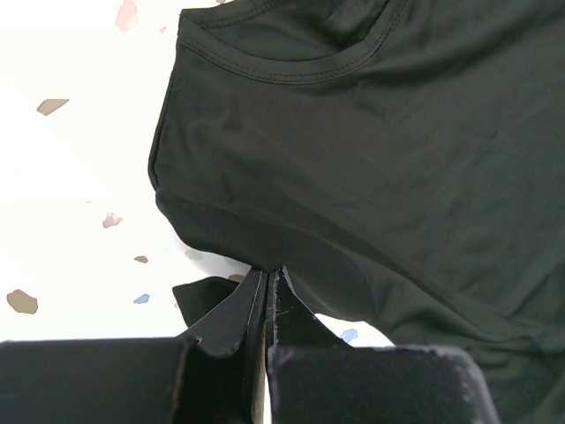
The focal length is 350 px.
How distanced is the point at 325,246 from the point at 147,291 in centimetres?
12.7

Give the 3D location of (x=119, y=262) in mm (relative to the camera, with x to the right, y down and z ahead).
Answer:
(-109, 31, 222)

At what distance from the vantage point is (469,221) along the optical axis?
0.273 metres

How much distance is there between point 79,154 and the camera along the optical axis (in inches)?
8.12

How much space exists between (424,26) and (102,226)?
0.825 ft

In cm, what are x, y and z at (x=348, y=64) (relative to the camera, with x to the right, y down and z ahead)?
(4.0, -9.9, 22.7)

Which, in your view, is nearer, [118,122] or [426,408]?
[426,408]

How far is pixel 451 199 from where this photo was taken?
0.266m

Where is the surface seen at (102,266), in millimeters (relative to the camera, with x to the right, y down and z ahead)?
(-119, 33, 220)

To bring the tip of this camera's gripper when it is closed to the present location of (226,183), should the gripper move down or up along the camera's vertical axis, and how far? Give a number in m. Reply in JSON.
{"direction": "up", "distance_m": 0.046}

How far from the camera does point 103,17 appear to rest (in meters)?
0.197

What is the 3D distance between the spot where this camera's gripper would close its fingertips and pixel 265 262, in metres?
0.089

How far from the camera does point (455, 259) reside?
27.5 cm

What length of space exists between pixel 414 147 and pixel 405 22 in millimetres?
84

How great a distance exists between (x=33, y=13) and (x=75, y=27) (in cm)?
2.1

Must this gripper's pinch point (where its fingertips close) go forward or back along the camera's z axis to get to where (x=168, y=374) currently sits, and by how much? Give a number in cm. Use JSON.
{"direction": "back", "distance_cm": 11.6}

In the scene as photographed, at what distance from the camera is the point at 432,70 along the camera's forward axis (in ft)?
0.798

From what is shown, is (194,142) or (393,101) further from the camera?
(393,101)

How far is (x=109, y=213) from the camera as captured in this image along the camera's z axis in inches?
8.49

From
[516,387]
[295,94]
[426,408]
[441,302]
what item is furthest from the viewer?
[516,387]

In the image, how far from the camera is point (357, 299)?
10.32 inches

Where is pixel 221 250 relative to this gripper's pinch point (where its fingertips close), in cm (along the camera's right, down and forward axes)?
(-3.7, -0.1, 8.2)

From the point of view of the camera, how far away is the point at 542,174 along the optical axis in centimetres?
27.9

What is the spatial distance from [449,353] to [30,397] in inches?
1.54

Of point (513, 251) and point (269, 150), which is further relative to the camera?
point (513, 251)

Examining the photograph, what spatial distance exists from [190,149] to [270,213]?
0.069 m

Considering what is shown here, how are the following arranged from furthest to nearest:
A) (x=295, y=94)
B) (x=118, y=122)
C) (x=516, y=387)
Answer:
1. (x=516, y=387)
2. (x=295, y=94)
3. (x=118, y=122)
